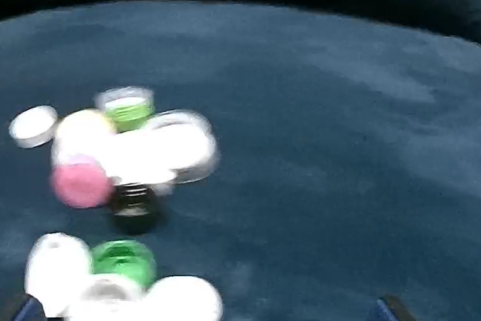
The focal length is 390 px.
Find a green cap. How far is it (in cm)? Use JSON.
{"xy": [122, 263], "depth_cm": 17.3}
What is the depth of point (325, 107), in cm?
32.7
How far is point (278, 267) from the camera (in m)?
0.186
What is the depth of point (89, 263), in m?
0.176
